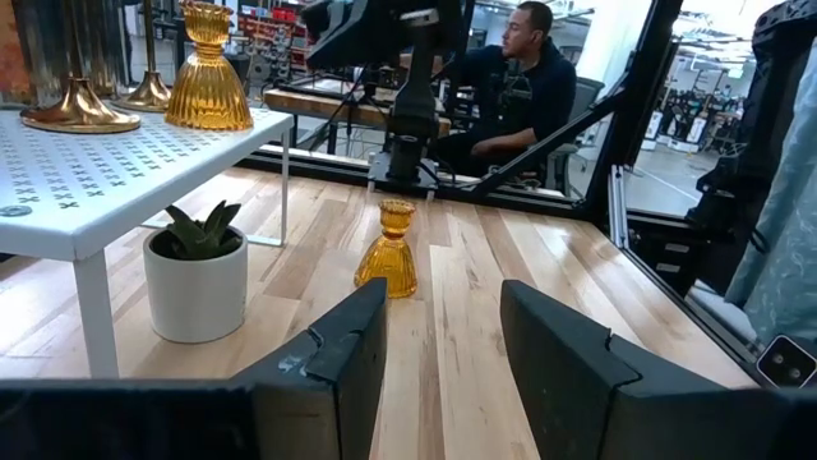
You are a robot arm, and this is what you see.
Tell me the x, y, z offset in cm from the gripper's fingertips to the small potted plant, along camera axes x right, y down, z forward. Answer: [-18.1, -0.7, 21.4]
